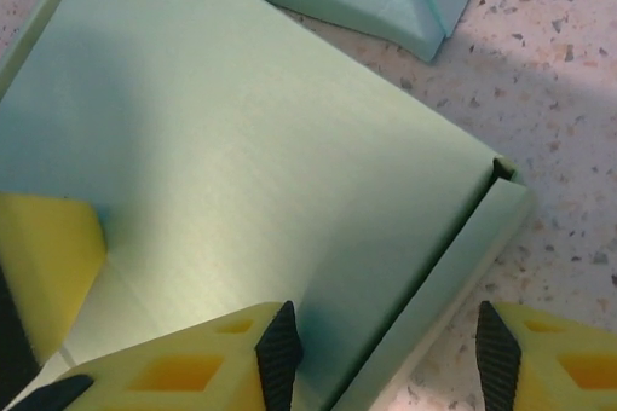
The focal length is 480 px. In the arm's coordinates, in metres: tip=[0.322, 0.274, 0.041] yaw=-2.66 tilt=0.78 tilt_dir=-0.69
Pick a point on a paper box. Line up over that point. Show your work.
Paper box: pixel (253, 169)
Going straight down, the gripper lands at: (387, 325)
Offset right in the picture: about -0.031 m
Offset up in the picture: about 0.033 m
Picture right, in the arm's axes = (cos(yaw), sin(yaw)) = (cos(-2.66), sin(-2.66)) = (-0.886, -0.463)
Picture up, in the arm's axes = (-sin(yaw), cos(yaw)) = (0.463, -0.886)
Move = offset right * picture right + offset up * picture up = -0.031 * (-0.886, -0.463) + 0.033 * (0.463, -0.886) = (0.043, -0.015) m
New position = tip + move = (0.322, 0.274) + (0.043, -0.015) = (0.365, 0.259) m
Length of the move = sqrt(0.043^2 + (-0.015)^2) = 0.046 m
Lined up already (within 0.02 m)? 0.046 >= 0.02, so no
